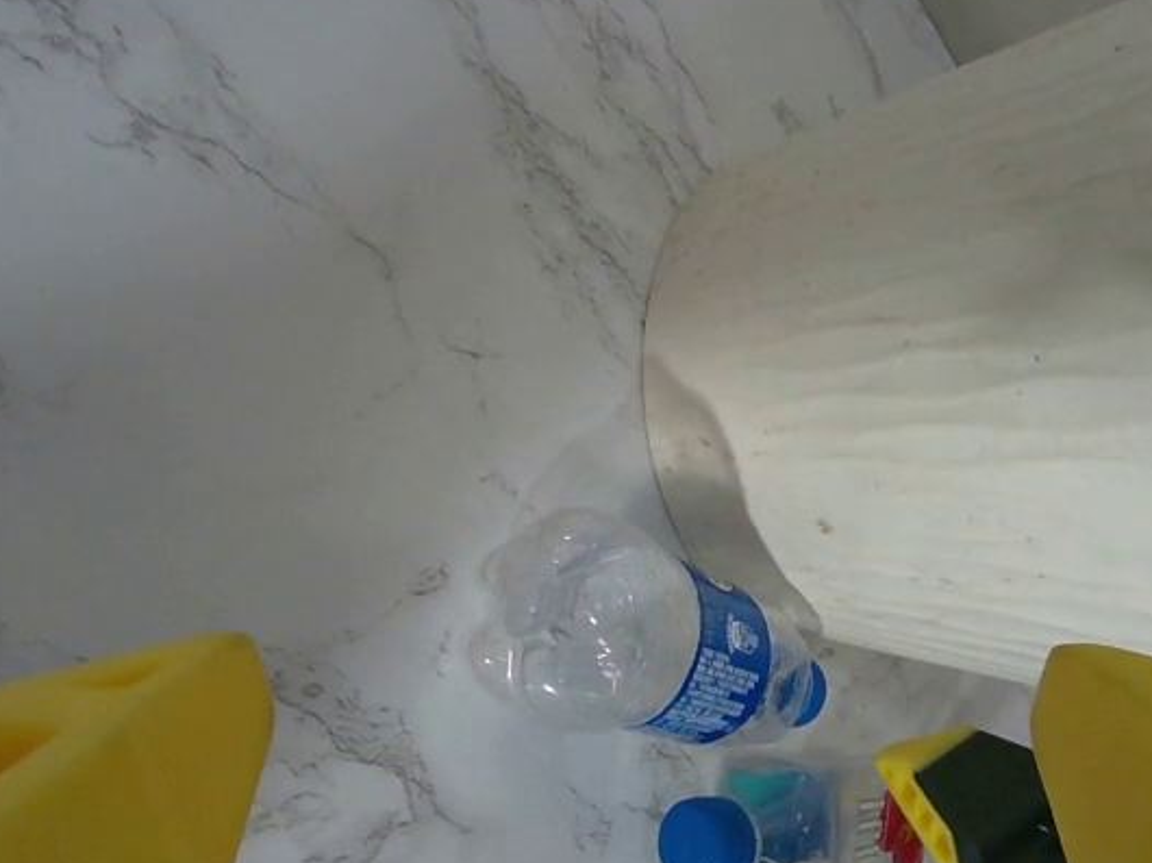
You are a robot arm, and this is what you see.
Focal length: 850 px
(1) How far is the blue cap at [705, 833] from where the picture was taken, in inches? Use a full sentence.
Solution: In this image, the depth of the blue cap at [705, 833] is roughly 11.2 inches.
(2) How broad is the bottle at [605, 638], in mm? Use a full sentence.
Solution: Side to side, the width of the bottle at [605, 638] is about 52 millimeters.
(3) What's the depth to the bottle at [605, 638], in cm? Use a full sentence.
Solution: The bottle at [605, 638] lies at roughly 23.0 centimeters from the camera.
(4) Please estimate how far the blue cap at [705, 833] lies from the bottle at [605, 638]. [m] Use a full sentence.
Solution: From the blue cap at [705, 833] to the bottle at [605, 638] it is 0.102 meters.
